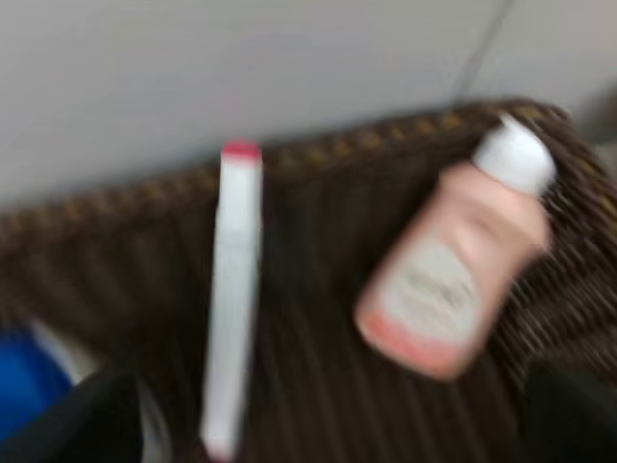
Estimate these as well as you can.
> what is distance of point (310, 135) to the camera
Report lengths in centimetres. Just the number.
25.7
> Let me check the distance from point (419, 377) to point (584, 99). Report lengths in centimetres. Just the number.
15.6
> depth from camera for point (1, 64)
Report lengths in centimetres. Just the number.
18.1
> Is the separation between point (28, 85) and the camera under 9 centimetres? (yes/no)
no
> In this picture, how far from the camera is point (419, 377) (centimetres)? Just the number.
29.7
